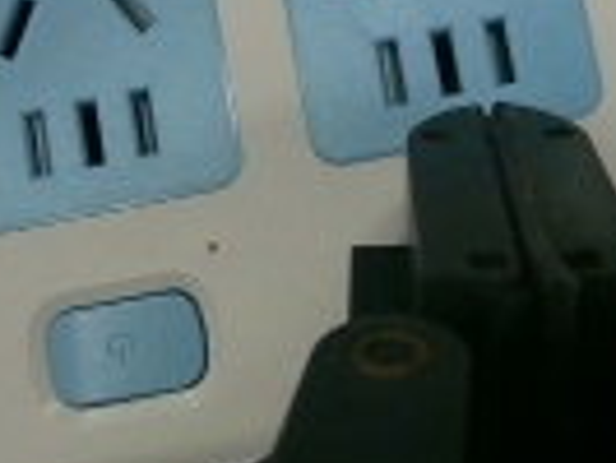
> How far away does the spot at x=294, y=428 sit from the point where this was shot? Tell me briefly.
Measured from the camera, the spot at x=294, y=428 is 66 mm away.
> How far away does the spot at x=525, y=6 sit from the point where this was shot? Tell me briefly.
Measured from the camera, the spot at x=525, y=6 is 112 mm away.
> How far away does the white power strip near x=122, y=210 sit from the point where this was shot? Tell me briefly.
Measured from the camera, the white power strip near x=122, y=210 is 118 mm away.
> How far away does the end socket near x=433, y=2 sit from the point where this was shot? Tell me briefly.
Measured from the camera, the end socket near x=433, y=2 is 113 mm away.
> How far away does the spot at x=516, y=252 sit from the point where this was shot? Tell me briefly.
Measured from the camera, the spot at x=516, y=252 is 78 mm away.
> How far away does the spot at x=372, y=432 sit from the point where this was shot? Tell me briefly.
Measured from the camera, the spot at x=372, y=432 is 65 mm away.
